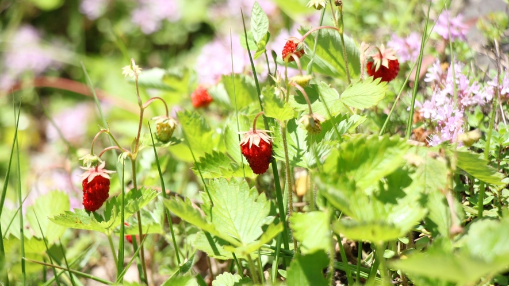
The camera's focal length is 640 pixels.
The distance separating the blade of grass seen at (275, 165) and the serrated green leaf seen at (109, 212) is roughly 2.3 inches.
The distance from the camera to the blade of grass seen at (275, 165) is 8.8 inches.
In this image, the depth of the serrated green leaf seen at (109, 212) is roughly 8.6 inches.
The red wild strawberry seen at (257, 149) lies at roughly 8.3 inches from the camera.
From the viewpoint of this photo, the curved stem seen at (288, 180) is 8.4 inches away.
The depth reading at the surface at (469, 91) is 9.5 inches.
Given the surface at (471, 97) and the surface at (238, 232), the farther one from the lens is the surface at (471, 97).
